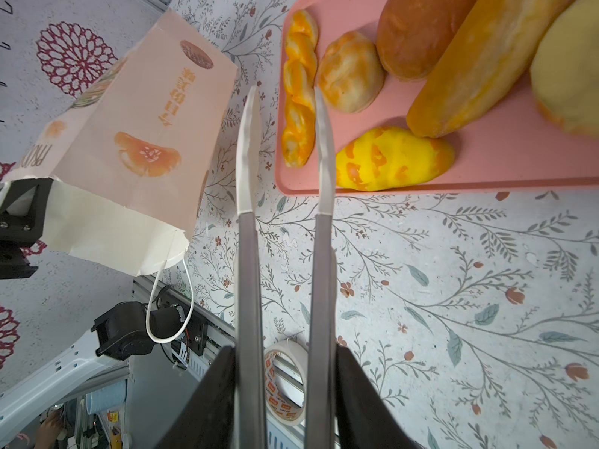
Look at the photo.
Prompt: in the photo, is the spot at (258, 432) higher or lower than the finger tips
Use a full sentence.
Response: In the photo, the spot at (258, 432) appears lower than the finger tips.

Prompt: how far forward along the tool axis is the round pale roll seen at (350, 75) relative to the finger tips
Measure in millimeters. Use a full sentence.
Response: In the pointing direction, the distance still to close between the jaws and the round pale roll seen at (350, 75) is 240 mm.

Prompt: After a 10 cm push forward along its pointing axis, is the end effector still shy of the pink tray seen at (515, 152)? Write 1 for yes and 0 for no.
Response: 1

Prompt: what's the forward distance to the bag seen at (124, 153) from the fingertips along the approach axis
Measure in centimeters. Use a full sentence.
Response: The gripper's remaining advance to be level with the bag seen at (124, 153) is 18.3 cm.

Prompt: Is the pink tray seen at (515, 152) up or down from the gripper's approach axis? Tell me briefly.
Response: Move the gripper up.

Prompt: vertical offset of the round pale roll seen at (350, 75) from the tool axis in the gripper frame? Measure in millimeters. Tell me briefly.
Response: Move the gripper 93 mm up.

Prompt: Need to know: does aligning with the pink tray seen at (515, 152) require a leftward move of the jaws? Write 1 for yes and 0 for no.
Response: 0

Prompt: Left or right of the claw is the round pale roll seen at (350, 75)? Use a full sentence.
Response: Relative to the end effector, the round pale roll seen at (350, 75) falls on the right.

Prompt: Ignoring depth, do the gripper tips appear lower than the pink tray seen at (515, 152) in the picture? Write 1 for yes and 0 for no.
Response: 1.

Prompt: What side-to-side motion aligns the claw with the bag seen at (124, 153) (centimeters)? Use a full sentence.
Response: Taken left-right from the claw, the bag seen at (124, 153) is located 15.4 cm to the left.

